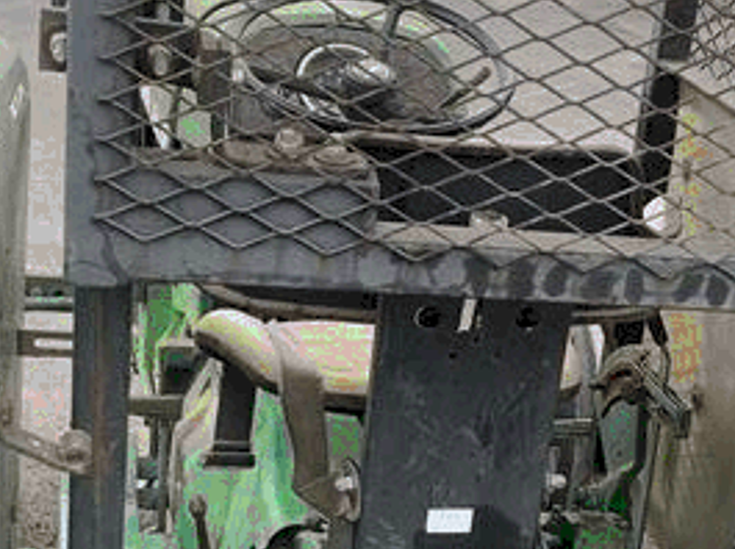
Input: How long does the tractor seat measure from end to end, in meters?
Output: It comes to about 0.46 m.
